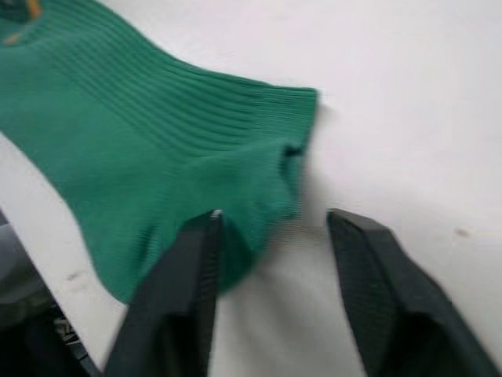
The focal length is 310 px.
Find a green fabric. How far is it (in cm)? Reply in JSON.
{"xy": [149, 140], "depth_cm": 12.6}
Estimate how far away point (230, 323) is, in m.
0.09
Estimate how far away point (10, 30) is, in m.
0.17
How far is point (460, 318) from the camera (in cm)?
5.9
